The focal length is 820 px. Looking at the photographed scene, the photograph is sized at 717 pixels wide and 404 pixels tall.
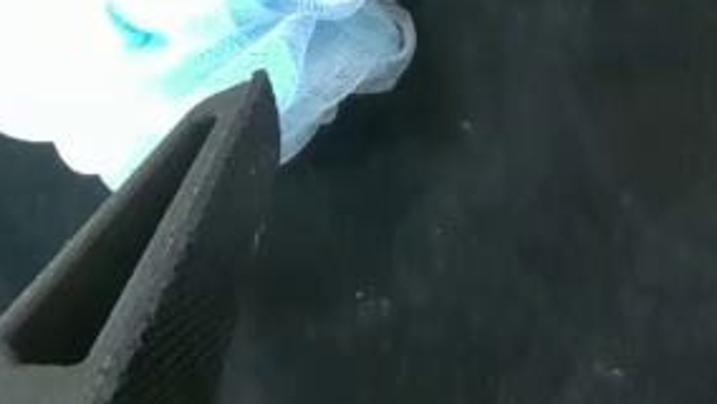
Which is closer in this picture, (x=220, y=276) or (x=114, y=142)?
(x=220, y=276)

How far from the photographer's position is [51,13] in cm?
22.4

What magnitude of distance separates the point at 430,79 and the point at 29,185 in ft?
0.587

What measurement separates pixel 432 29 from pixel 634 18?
0.071 meters

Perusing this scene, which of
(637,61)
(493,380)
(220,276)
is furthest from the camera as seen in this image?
(493,380)

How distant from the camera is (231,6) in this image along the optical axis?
0.225 metres

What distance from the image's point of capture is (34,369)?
3.37 inches

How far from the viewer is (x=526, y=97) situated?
27.3cm

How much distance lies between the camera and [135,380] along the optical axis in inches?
3.40

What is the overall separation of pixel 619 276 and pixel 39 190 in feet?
0.782

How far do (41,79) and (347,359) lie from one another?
0.451 ft

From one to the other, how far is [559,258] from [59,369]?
0.204 m

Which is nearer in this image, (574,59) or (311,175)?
(574,59)

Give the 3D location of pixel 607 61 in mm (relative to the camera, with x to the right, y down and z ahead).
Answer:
(82, -46, 260)

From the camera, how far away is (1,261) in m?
0.367

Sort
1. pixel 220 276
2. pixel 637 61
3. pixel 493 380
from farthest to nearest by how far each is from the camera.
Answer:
1. pixel 493 380
2. pixel 637 61
3. pixel 220 276

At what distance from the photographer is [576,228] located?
0.264 m

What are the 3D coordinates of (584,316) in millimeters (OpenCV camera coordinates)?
(74, 38, 263)

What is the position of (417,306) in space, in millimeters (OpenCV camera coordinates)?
(21, 36, 289)

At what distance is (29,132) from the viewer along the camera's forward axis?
0.244 meters

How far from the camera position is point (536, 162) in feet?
0.888

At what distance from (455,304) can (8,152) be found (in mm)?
204

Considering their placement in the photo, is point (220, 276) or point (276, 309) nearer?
point (220, 276)
